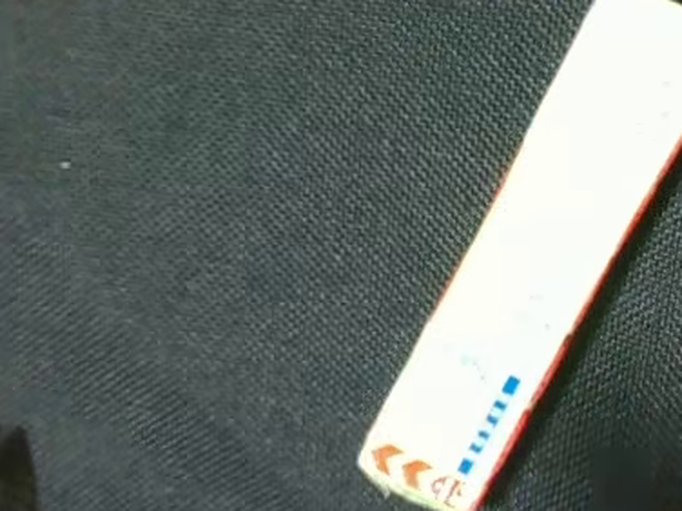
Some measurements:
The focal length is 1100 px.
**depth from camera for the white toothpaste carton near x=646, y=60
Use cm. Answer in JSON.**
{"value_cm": 22.9}

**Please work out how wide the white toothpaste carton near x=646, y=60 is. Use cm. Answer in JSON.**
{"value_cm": 2.8}

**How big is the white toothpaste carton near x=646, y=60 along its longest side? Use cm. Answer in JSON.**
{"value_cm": 12.5}

